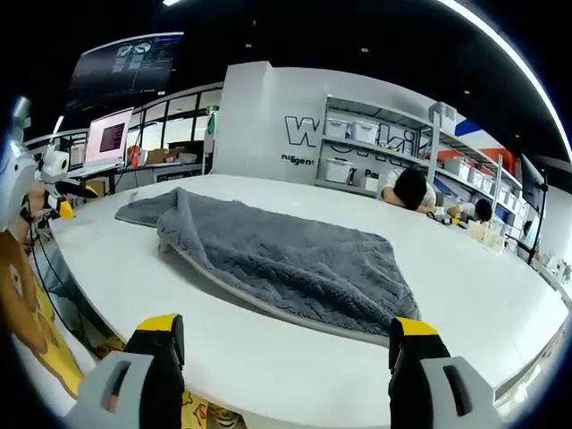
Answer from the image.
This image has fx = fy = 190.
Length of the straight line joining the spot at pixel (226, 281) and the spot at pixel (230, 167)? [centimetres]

284.0 cm.

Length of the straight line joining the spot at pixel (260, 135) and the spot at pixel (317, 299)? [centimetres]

279.8 cm.

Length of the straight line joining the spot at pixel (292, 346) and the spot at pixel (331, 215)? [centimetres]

45.0 cm.

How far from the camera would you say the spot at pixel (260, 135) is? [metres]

2.530 m.

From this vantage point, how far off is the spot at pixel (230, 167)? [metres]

2.715 m.

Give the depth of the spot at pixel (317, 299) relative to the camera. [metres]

0.192 m.

